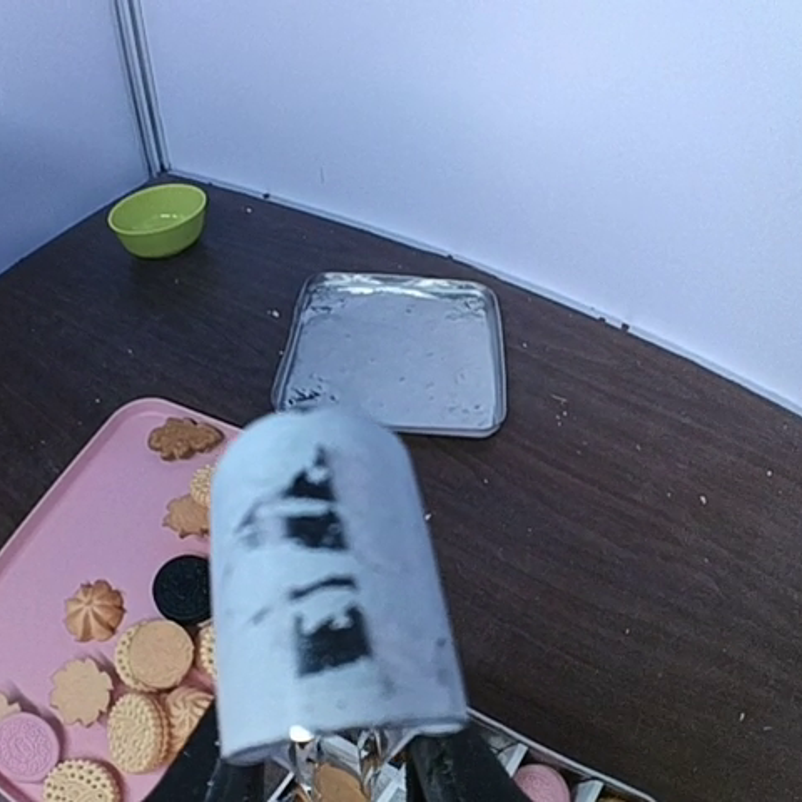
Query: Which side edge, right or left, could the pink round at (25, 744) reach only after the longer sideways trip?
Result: Right
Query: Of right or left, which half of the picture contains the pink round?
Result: Left
